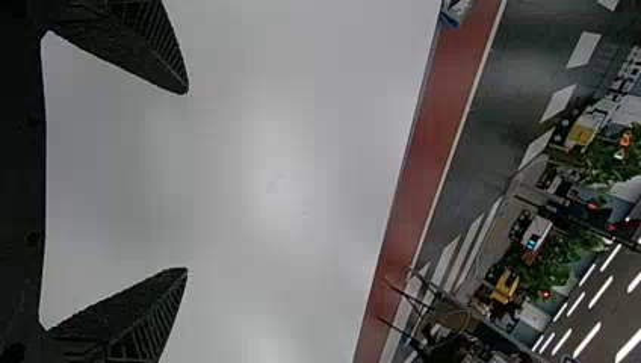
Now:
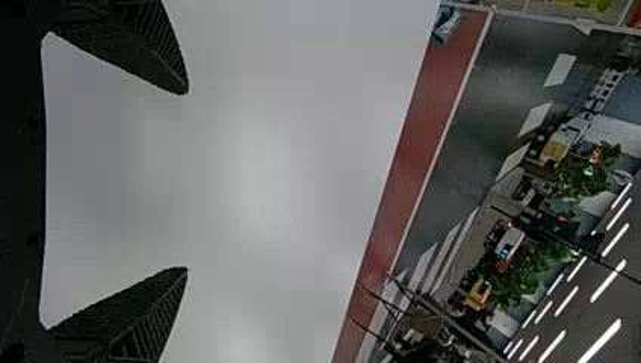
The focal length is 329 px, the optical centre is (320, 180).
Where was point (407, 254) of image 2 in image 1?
[429, 248]
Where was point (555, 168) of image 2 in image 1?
[582, 153]
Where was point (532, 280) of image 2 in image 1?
[562, 271]
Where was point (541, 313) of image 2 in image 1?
[574, 305]
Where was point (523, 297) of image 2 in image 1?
[553, 289]
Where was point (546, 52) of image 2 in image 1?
[568, 31]
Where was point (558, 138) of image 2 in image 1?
[584, 122]
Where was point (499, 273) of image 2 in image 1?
[526, 264]
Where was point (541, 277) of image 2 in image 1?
[572, 268]
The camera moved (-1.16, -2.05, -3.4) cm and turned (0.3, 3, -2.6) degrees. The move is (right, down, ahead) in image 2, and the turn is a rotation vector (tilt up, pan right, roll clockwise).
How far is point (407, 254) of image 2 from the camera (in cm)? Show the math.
Match in image 1: (429, 248)
Lens distortion: small
Corrected for the turn = (429, 248) rotated by (-0.3, -3, 2.6) degrees = (407, 253)
Disparity in y = 253 - 254 = -1 px, too small to triangulate
Estimated depth ≈ 407.8 cm
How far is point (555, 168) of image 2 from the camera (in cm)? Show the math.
Match in image 1: (582, 153)
Lens distortion: small
Corrected for the turn = (582, 153) rotated by (-0.3, -3, 2.6) degrees = (556, 167)
Disparity in x = 556 - 555 = 1 px, too small to triangulate
Estimated depth ≈ 757.1 cm
